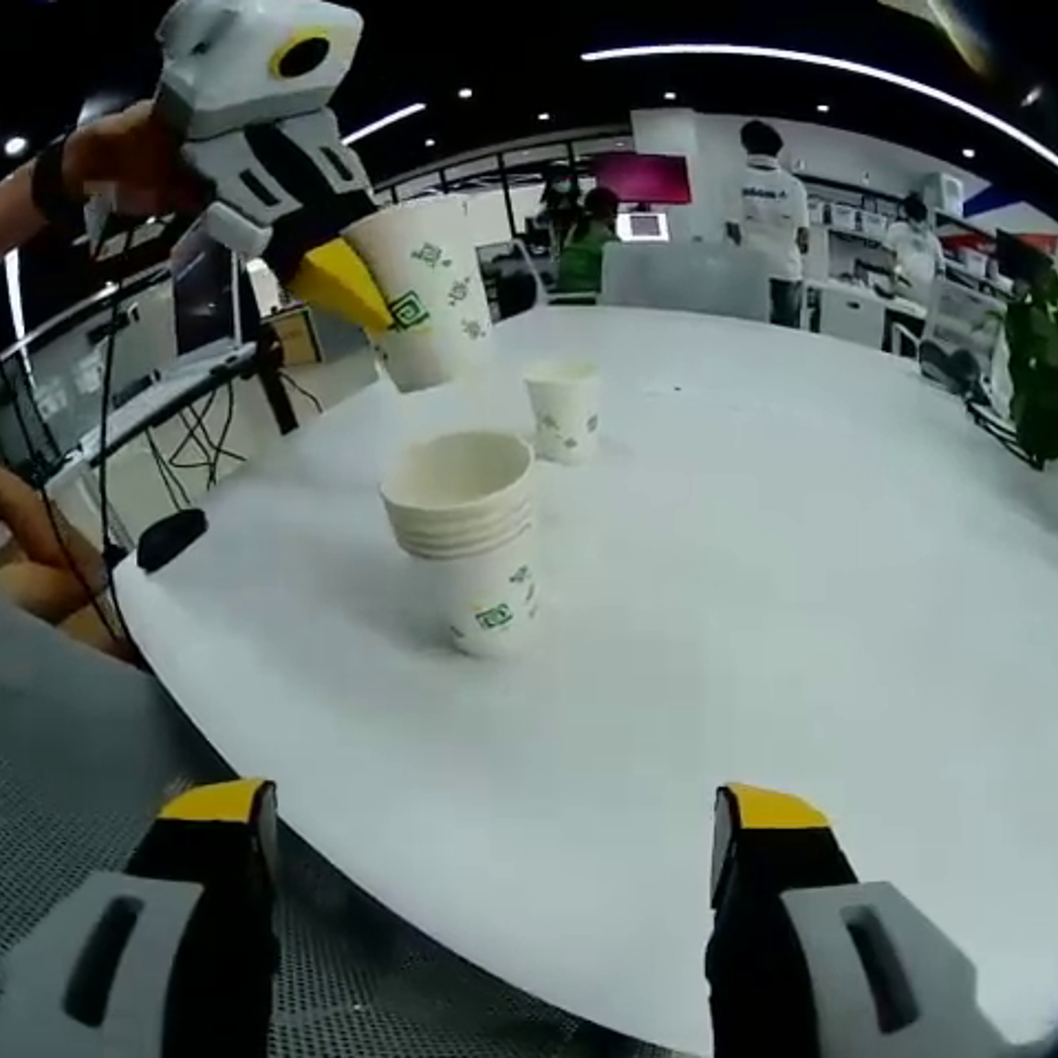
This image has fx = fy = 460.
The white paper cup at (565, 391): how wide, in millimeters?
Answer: 57
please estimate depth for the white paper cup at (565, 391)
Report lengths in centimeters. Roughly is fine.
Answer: 37
